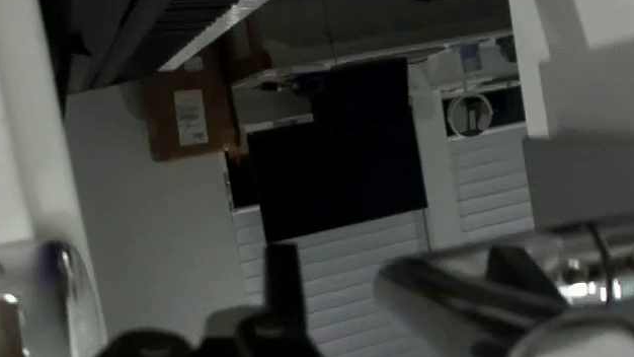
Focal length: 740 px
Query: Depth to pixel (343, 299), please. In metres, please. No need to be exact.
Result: 3.5 m.
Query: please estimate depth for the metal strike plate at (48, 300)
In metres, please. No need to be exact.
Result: 0.2 m.
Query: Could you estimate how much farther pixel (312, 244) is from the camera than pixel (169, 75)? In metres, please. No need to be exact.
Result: 0.5 m.
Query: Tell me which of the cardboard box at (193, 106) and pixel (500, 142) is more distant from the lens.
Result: Pixel (500, 142).
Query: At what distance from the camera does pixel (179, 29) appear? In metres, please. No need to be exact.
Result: 1.1 m.
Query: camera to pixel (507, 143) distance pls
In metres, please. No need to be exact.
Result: 3.9 m.
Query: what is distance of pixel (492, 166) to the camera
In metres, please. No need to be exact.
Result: 3.8 m.
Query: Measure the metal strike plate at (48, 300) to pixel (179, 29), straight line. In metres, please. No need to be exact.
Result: 0.9 m.
